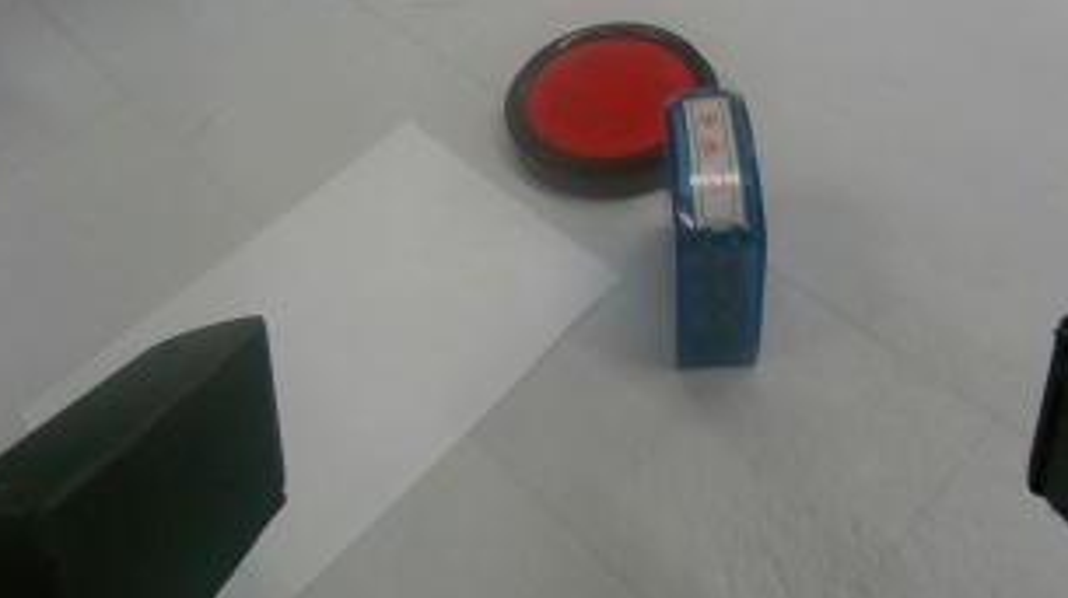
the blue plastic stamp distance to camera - 17.0cm
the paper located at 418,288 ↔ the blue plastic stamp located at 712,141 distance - 10.3cm
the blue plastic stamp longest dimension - 6.9cm
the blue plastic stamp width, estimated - 1.8cm
